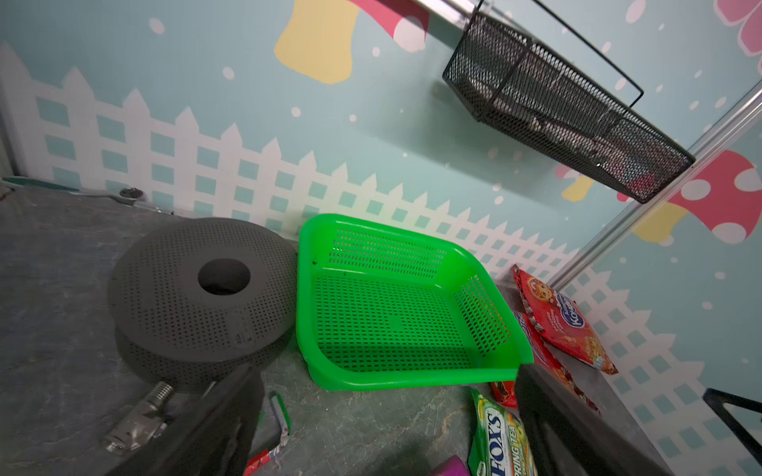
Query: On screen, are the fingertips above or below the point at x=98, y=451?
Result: The fingertips appear above the point at x=98, y=451 in the image.
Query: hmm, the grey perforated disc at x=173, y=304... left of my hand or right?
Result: Should be left.
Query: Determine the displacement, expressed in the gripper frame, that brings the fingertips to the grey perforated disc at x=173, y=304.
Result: You'd move 22.1 centimeters left, 10.2 centimeters down and 15.4 centimeters forward.
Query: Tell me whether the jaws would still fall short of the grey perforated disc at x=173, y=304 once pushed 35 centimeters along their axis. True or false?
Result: False
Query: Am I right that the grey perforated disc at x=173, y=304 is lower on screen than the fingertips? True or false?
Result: False.
